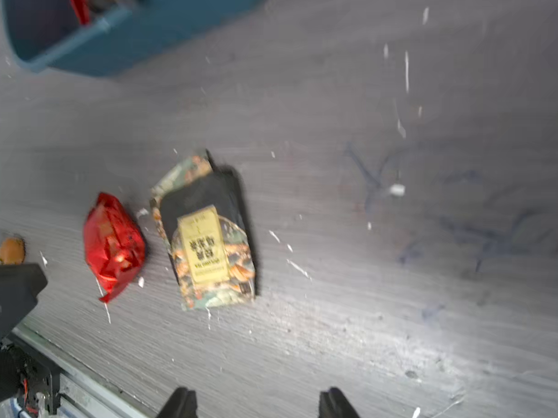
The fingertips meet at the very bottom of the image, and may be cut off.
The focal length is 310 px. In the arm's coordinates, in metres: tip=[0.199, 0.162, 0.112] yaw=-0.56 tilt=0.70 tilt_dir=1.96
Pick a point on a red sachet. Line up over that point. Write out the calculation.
Red sachet: at (112, 237)
Going straight down, the gripper lands at: (367, 307)
Offset right in the picture ≈ -0.207 m
Offset up in the picture ≈ 0.027 m
Picture right, in the arm's axes = (cos(yaw), sin(yaw)) = (cos(-0.56), sin(-0.56)) = (0.847, -0.531)
Picture up, in the arm's axes = (-sin(yaw), cos(yaw)) = (0.531, 0.847)
Move = offset right * picture right + offset up * picture up = -0.207 * (0.847, -0.531) + 0.027 * (0.531, 0.847) = (-0.161, 0.133) m
New position = tip + move = (0.199, 0.162) + (-0.161, 0.133) = (0.038, 0.295) m
Distance to move = sqrt((-0.161)^2 + 0.133^2) = 0.209 m
Lined up before the move (within 0.02 m)? 0.209 >= 0.02, so no
